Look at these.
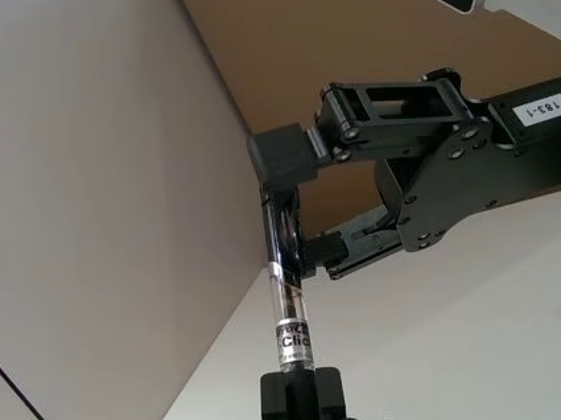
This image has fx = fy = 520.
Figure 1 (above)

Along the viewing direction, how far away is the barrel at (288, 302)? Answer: ~17.4 centimeters
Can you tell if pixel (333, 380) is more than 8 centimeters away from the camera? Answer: yep
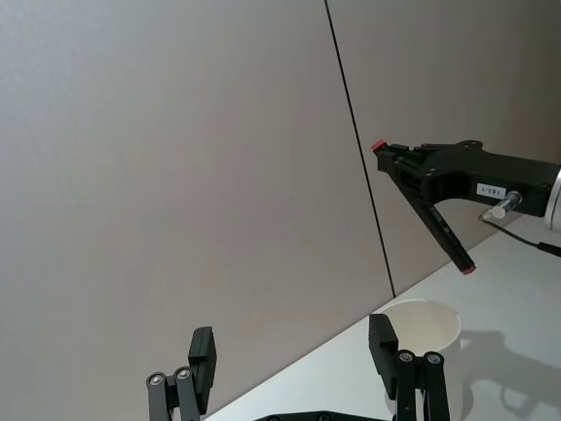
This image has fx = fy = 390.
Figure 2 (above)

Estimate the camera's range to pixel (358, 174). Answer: ~55.3 centimeters
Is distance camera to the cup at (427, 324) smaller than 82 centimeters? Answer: yep
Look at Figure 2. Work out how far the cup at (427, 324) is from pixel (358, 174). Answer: ~22.8 centimeters
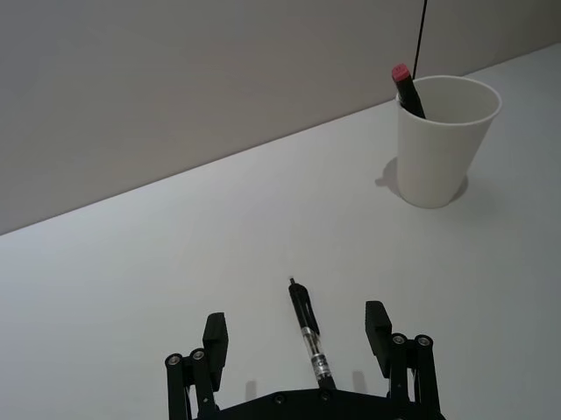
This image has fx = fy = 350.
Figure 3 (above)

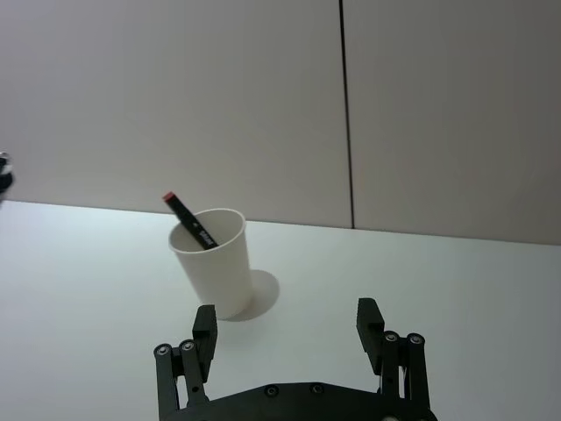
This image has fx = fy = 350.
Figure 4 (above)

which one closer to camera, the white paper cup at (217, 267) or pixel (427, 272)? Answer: the white paper cup at (217, 267)
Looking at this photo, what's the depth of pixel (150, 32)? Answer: ~47.5 centimeters
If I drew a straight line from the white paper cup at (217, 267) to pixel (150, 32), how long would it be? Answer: ~34.6 centimeters
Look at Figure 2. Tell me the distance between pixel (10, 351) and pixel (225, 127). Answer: ~32.2 centimeters
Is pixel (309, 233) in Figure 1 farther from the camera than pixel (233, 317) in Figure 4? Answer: yep
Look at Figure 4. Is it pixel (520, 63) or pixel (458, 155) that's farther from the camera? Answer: pixel (458, 155)
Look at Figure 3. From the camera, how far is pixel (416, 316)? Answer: ~28.7 centimeters
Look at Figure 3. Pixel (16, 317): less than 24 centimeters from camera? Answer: nope
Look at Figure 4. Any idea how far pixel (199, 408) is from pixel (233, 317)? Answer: ~32.1 centimeters
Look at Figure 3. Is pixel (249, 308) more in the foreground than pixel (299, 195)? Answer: yep
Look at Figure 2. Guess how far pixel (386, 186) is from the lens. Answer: ~58.0 centimeters
